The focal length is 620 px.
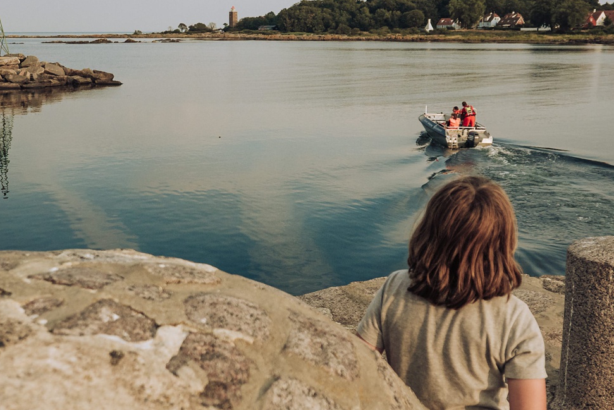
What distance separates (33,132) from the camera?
28566 mm

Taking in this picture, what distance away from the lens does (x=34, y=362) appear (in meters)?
1.82

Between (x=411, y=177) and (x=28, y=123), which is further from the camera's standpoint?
(x=28, y=123)

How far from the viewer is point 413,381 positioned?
269 centimetres

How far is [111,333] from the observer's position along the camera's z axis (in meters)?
2.03

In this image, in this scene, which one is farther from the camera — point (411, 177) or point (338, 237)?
point (411, 177)

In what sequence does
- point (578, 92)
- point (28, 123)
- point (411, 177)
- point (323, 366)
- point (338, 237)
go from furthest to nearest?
point (578, 92) > point (28, 123) > point (411, 177) > point (338, 237) > point (323, 366)

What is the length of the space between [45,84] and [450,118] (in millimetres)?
34950

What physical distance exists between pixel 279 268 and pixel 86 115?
2549 cm

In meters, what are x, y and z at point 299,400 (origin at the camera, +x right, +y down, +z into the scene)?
(-0.03, 0.67, 2.16)

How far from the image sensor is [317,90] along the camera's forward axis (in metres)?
47.7

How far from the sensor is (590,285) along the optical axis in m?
4.92

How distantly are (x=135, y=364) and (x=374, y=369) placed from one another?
0.97 m

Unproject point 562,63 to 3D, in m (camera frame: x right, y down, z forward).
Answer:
(29.13, -16.23, 73.24)

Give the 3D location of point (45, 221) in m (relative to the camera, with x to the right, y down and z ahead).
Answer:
(-6.70, 0.42, 15.53)

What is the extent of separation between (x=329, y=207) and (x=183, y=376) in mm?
15229

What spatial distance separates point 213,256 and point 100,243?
2.68 m

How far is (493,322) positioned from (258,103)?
3870 cm

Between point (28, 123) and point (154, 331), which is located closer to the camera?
point (154, 331)

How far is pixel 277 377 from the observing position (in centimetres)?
219

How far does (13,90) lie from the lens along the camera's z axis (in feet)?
149

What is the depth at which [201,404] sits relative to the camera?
1.99 meters

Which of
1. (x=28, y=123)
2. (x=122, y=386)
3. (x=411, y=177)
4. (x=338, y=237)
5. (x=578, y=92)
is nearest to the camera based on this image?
(x=122, y=386)
